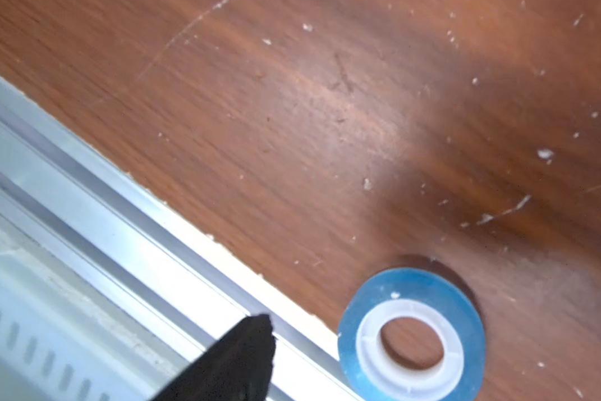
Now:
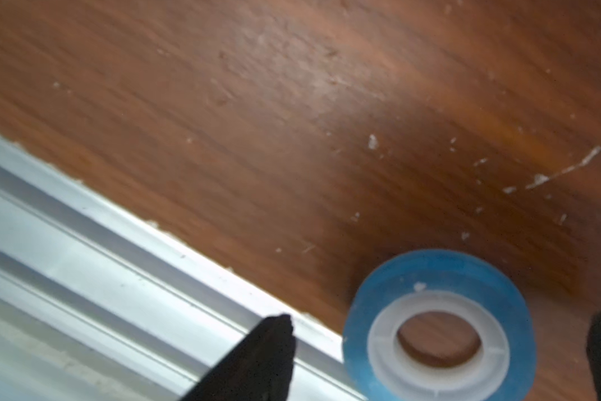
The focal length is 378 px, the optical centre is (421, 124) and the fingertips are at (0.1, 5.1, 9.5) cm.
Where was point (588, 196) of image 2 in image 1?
[523, 233]
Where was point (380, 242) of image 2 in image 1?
[370, 260]
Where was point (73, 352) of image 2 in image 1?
[141, 335]
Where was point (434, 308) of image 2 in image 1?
[407, 315]
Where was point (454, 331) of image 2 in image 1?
[423, 336]
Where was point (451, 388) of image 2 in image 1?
[419, 386]
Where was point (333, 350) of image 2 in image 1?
[332, 347]
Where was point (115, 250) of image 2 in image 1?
[182, 257]
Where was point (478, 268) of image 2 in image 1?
[442, 286]
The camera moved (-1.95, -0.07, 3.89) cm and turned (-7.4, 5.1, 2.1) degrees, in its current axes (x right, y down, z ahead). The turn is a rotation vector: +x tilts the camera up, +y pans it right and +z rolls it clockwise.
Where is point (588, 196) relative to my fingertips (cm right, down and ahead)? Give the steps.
Same point in image 1: (523, 233)
Lens distortion: small
With the camera's turn undone = (523, 233) rotated by (7.4, -5.1, -2.1) degrees = (488, 177)
Disparity in x = 488 − 588 = -100 px
Pixels from centre = 488 − 421 = 67 px
Depth = (focal length × move right − pixels from centre × move ahead) ÷ disparity = (378 × (-1.95) − 67 × 3.89) ÷ (-100) = (-737.1 − 260.63) ÷ (-100) = -997.73 ÷ (-100) = 10.0 cm
Right of the camera = (x − centre x) × depth ÷ focal length = (588 − 421) × 10.0 ÷ 378 = 4.4 cm
Down from the camera = (y − centre y) × depth ÷ focal length = (196 − 124) × 10.0 ÷ 378 = 1.9 cm
From the fingertips = (right, down, depth) − fingertips = (4.4, 1.9, 10.0) − (0.1, 5.1, 9.5) = (4.3, -3.2, 0.5) cm
Is that point where the fingertips would close? no
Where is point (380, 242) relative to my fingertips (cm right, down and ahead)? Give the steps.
Same point in image 1: (370, 260)
Lens distortion: small
With the camera's turn undone = (370, 260) rotated by (7.4, -5.1, -2.1) degrees = (342, 211)
Disparity in x = 342 − 380 = -38 px
Pixels from centre = 342 − 421 = -79 px
Depth = (focal length × move right − pixels from centre × move ahead) ÷ disparity = (378 × (-1.95) − (-79) × 3.89) ÷ (-38) = (-737.1 − (-307.31)) ÷ (-38) = -429.79 ÷ (-38) = 11.3 cm
Right of the camera ≈ -1.2 cm
Down from the camera ≈ 3.3 cm
From the fingertips = (right, down, depth) − fingertips = (-1.2, 3.3, 11.3) − (0.1, 5.1, 9.5) = (-1.3, -1.8, 1.8) cm
Is that point where the fingertips would close? no
